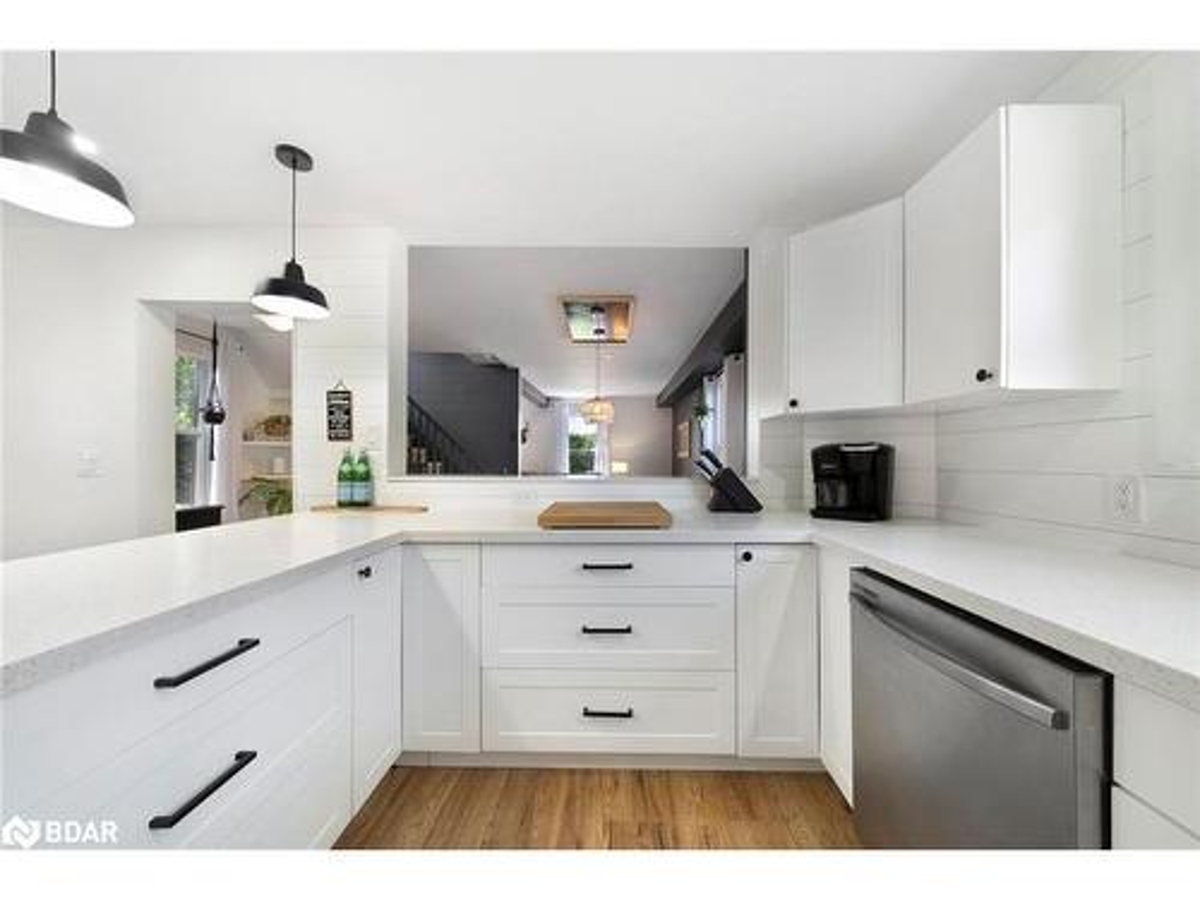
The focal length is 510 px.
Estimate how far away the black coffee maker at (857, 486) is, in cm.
197.3
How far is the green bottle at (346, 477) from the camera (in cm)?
232.8
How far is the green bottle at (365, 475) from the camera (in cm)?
234.6
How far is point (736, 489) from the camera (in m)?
2.188
